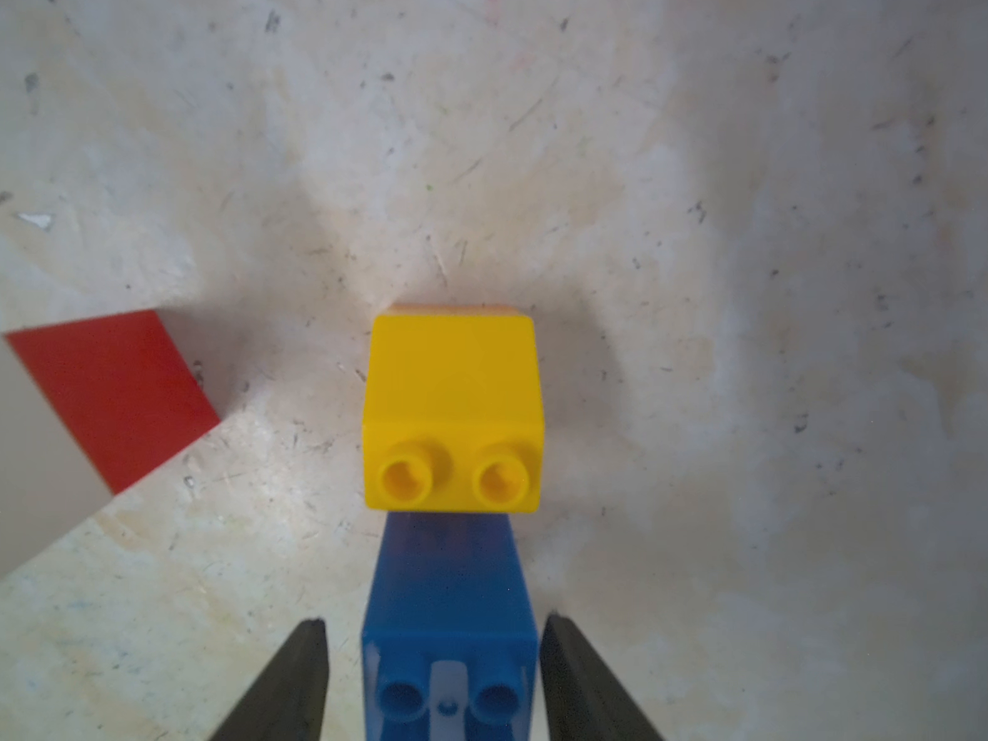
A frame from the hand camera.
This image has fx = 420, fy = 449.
How far laterally do the gripper fingers have to travel to be aligned with the yellow brick at pixel 453,406? (in mm)

I'd say 2 mm right.

Depth estimate for the yellow brick at pixel 453,406, please. (in mm)

I'd say 74 mm.

